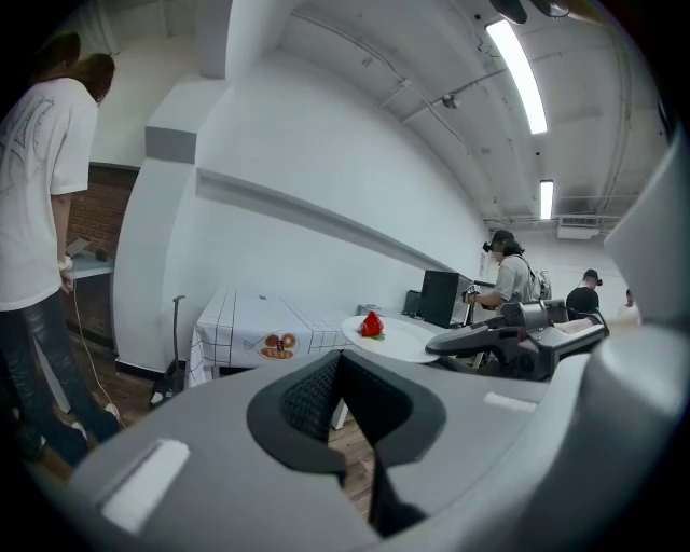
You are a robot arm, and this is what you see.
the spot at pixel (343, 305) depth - 150 centimeters
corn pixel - Corn not found
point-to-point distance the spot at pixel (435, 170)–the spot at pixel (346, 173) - 170 centimeters
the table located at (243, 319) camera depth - 55 centimeters
